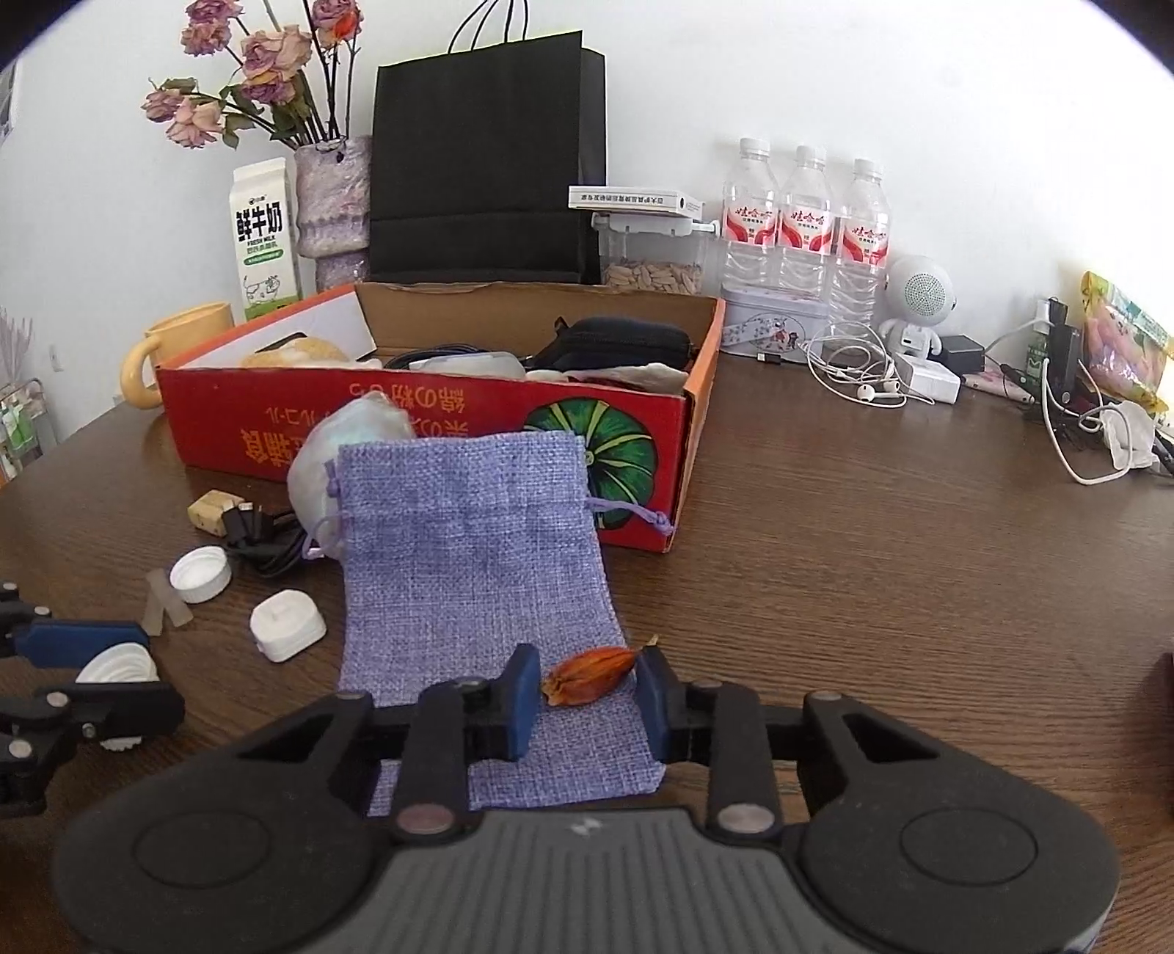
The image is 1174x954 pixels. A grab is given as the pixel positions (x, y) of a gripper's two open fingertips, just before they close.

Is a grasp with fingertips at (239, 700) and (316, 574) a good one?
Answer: No

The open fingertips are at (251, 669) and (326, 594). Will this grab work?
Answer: No

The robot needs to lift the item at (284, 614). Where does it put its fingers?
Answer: [[255, 599], [294, 688]]

